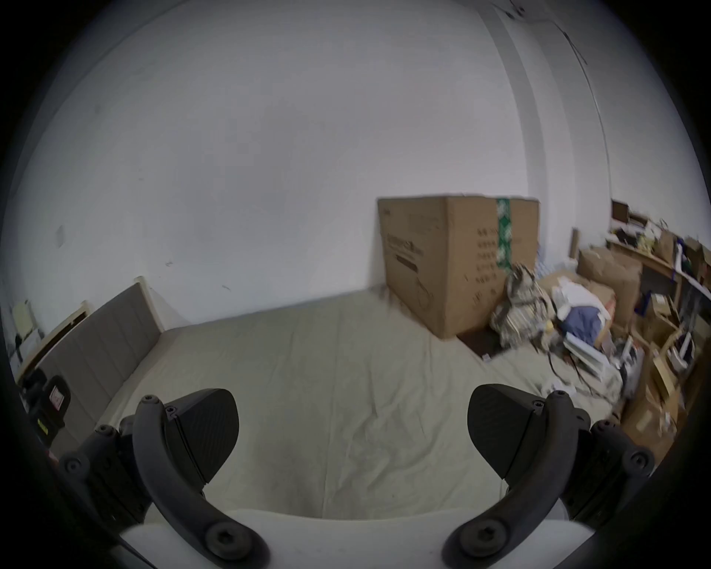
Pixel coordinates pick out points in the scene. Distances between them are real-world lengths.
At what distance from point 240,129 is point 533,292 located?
1.489 m

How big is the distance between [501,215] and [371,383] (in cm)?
70.0

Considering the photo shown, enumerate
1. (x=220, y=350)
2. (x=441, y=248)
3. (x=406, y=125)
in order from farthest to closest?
(x=406, y=125), (x=220, y=350), (x=441, y=248)

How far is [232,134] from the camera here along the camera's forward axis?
2.513ft

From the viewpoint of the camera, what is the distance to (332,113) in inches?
33.40

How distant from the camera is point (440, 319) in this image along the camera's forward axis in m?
0.709

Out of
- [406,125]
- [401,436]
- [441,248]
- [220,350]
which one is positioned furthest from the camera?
[406,125]

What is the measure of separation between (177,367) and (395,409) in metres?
0.892

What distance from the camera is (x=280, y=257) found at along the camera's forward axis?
106.3 cm

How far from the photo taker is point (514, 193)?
4.163ft

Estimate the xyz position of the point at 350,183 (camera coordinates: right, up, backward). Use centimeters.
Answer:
(-2.6, 52.9, -101.6)

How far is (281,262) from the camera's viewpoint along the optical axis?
1.074 meters

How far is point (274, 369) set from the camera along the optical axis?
2.162 feet

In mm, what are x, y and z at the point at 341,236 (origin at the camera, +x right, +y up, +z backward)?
(-74, 258, -1107)

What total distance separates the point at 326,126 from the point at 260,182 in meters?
0.440

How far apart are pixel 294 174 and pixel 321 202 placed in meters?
0.204

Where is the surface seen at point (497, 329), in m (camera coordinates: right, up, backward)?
(0.542, -0.169, -0.675)

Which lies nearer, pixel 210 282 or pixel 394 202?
pixel 394 202

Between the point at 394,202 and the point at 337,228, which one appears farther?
the point at 337,228

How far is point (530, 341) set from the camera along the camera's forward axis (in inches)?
22.97

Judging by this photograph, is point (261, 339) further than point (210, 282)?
No

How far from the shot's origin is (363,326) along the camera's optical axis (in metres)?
0.866

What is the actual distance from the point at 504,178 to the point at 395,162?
0.942 metres
